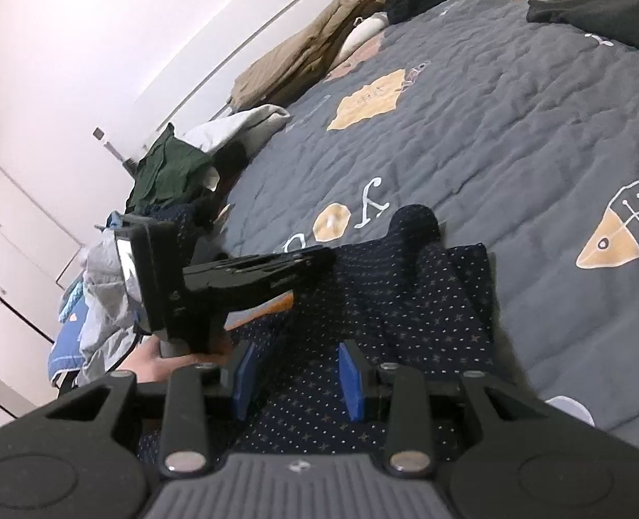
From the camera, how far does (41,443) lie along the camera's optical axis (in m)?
0.049

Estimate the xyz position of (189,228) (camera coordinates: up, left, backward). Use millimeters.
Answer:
(57, 234, -667)

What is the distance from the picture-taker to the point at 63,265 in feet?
6.937

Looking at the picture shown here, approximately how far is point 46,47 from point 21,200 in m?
1.074

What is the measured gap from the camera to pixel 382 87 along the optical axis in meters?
0.739

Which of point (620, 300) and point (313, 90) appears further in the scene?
point (313, 90)

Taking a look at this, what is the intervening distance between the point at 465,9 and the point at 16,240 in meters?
2.564

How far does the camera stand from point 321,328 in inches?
10.47

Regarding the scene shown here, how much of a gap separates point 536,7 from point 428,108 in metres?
0.275

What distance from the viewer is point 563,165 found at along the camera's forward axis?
0.272m

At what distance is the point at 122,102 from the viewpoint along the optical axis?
169.1 centimetres

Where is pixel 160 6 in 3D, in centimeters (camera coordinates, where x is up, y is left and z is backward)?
(117.5, 72.1, -138.2)

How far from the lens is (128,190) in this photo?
6.658 ft

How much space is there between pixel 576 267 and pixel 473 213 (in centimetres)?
12.4

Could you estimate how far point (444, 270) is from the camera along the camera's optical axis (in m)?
0.255

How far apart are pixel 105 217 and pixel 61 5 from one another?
1.355 meters

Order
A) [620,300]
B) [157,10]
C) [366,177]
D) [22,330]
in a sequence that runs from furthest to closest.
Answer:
[22,330]
[157,10]
[366,177]
[620,300]

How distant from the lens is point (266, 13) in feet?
4.541

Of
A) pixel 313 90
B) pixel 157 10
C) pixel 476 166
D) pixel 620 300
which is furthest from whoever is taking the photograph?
pixel 157 10

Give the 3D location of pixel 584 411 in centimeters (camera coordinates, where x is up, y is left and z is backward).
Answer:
(-7.9, -14.0, -15.5)

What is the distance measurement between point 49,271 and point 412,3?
2419 millimetres

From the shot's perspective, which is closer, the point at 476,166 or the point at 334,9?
the point at 476,166

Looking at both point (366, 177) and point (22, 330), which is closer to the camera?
point (366, 177)
